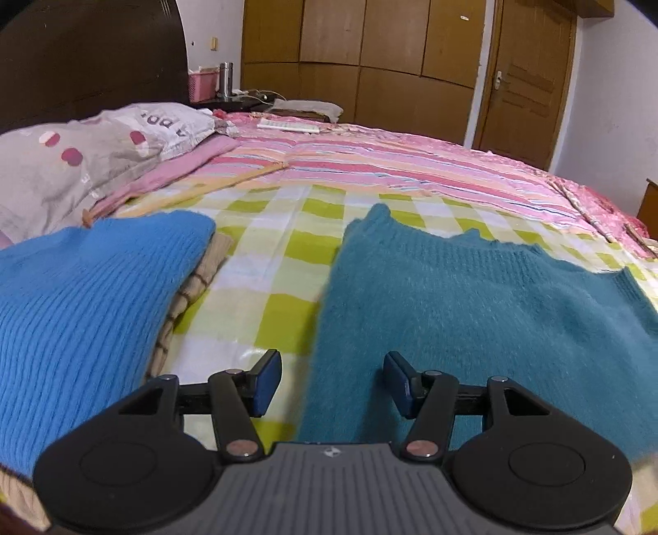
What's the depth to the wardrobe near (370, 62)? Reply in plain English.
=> From the lens, the wardrobe near (370, 62) is about 166.4 cm away.
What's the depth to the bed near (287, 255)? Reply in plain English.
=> From the lens, the bed near (287, 255) is about 30.9 cm away.
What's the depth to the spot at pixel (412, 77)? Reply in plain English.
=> From the lens, the spot at pixel (412, 77) is about 170.2 cm away.
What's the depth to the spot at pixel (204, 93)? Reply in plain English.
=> From the lens, the spot at pixel (204, 93) is about 113.0 cm away.
